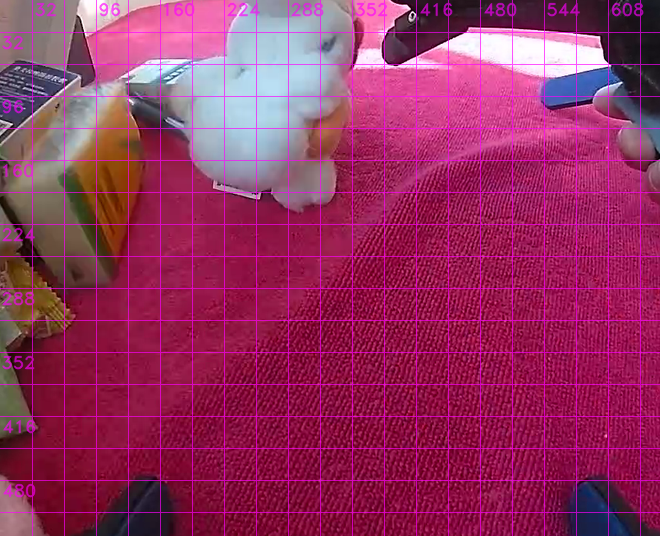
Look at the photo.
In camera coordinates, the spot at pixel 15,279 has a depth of fifteen centimetres.
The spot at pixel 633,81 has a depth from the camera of thirteen centimetres.
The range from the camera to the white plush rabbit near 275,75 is fifteen centimetres.
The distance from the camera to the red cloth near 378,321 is fourteen centimetres.
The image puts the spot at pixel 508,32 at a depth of thirty-five centimetres.
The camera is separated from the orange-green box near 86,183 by fifteen centimetres.
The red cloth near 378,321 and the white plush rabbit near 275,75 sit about nine centimetres from each other.
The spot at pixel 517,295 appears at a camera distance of fifteen centimetres.
